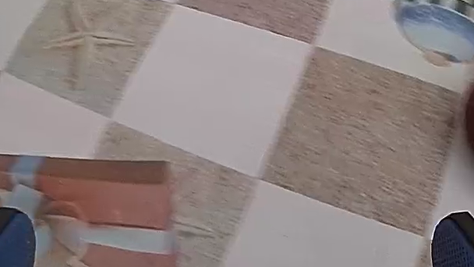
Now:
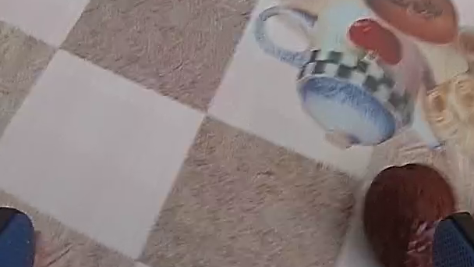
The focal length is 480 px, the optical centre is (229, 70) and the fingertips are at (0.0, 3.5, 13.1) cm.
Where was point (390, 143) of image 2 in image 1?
out of view
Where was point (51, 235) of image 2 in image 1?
[177, 163]
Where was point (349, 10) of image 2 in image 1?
out of view
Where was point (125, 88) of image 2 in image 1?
[237, 31]
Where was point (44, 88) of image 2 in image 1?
[164, 39]
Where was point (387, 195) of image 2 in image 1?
out of view
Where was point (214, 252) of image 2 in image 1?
[328, 166]
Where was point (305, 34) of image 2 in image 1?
out of view
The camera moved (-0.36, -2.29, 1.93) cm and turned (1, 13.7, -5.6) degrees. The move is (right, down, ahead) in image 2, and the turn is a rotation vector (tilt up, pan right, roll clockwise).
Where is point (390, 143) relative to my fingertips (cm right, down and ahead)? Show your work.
Same point in image 1: out of view, so can't triangulate
Depth ≈ 18.8 cm
Right of the camera ≈ 6.6 cm
Down from the camera ≈ 3.0 cm
From the fingertips = (right, down, depth) − fingertips = (6.6, 3.0, 18.8) − (0.0, 3.5, 13.1) = (6.6, -0.5, 5.7) cm
Would the fingertips close on that exact spot? no
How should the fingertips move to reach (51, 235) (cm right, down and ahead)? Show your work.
Same point in image 1: (177, 163)
Lens distortion: too large to triangulate
Depth ≈ 15.4 cm
Right of the camera ≈ -6.3 cm
Down from the camera ≈ 5.8 cm
From the fingertips = (right, down, depth) − fingertips = (-6.3, 5.8, 15.4) − (0.0, 3.5, 13.1) = (-6.3, 2.3, 2.3) cm
Would the fingertips close on that exact spot? no
